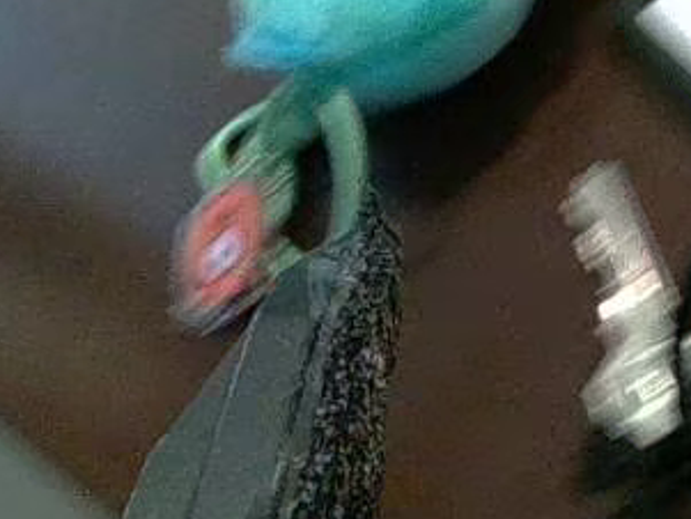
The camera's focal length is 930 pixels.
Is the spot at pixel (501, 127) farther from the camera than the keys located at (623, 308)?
Yes

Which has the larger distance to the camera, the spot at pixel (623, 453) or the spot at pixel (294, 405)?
The spot at pixel (623, 453)

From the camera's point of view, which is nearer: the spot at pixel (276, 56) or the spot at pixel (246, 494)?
The spot at pixel (246, 494)

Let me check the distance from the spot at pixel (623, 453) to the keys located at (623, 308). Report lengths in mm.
Around 24mm

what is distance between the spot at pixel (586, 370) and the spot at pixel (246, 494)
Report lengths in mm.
Around 89mm

